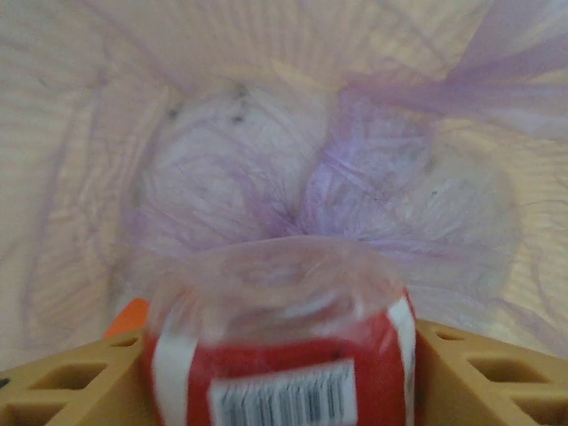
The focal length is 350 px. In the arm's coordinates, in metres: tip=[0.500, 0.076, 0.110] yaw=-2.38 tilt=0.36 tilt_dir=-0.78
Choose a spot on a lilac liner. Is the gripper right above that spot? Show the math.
Lilac liner: pixel (355, 177)
Where the gripper would land: (283, 336)
Offset right in the picture ≈ 0.034 m
Offset up in the picture ≈ 0.043 m
Picture right, in the arm's axes = (cos(yaw), sin(yaw)) = (cos(-2.38), sin(-2.38)) = (-0.724, -0.690)
Picture up, in the arm's axes = (-sin(yaw), cos(yaw)) = (0.690, -0.724)
Move = offset right × picture right + offset up × picture up = 0.034 × (-0.724, -0.690) + 0.043 × (0.690, -0.724) = (0.005, -0.055) m
New position = tip + move = (0.500, 0.076) + (0.005, -0.055) = (0.505, 0.021) m
Length of the move = √(0.005² + (-0.055)²) = 0.055 m
Lined up (within 0.02 m)? 0.055 ≥ 0.02, so no
